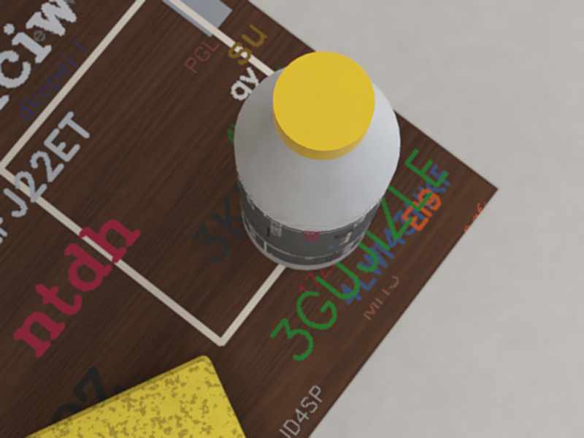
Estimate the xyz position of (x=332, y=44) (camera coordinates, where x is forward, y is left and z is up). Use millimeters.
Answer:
(1455, -47, 200)

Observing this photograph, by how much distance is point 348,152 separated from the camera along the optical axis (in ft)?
1.25

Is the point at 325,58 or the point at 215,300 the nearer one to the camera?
the point at 325,58

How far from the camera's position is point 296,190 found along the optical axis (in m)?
0.40

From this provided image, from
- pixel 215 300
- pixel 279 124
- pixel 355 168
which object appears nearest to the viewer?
pixel 279 124

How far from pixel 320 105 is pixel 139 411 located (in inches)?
7.06

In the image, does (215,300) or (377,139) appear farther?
(215,300)

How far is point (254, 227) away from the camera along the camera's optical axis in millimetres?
487

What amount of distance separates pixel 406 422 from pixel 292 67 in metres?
1.05

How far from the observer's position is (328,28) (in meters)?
1.46

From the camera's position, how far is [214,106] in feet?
1.79

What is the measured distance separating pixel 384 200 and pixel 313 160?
156 mm

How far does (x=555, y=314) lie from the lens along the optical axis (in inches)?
55.42

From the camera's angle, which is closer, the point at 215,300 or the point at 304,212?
the point at 304,212

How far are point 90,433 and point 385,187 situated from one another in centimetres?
16.2

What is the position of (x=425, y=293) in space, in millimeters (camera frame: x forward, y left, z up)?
(1409, -148, -83)

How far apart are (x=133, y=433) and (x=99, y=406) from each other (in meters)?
0.02

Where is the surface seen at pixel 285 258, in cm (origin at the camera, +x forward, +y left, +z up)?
(51.0, 0.2, -1.6)

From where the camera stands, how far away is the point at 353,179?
40.1cm

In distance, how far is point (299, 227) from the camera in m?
0.43

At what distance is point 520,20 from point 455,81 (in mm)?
106

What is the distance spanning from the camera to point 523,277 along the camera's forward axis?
141.4 centimetres

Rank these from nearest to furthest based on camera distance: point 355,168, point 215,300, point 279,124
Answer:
point 279,124, point 355,168, point 215,300
